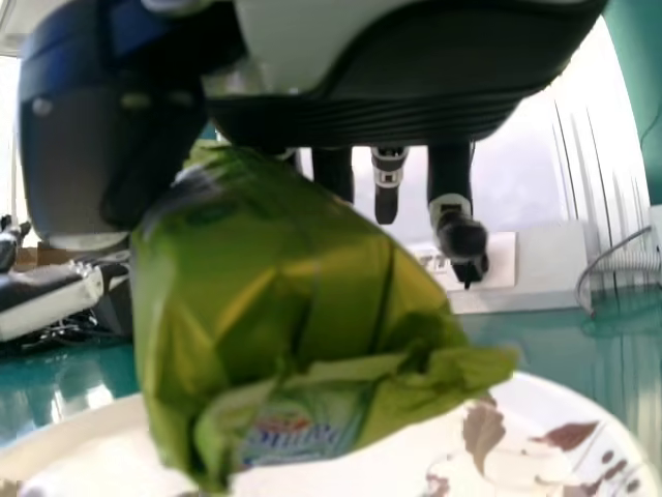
Which is nearer to the camera, would you say: the spot at column 518, row 265 or the spot at column 555, row 402?
the spot at column 555, row 402

Which is nearer to the camera, would you say: the spot at column 411, row 199 or the spot at column 513, row 416?
the spot at column 513, row 416

Which is nearer to the camera, would you say: the spot at column 603, row 229 or the spot at column 96, row 380?
the spot at column 96, row 380

Is the camera more than 13 cm away from the spot at column 631, row 380?
yep

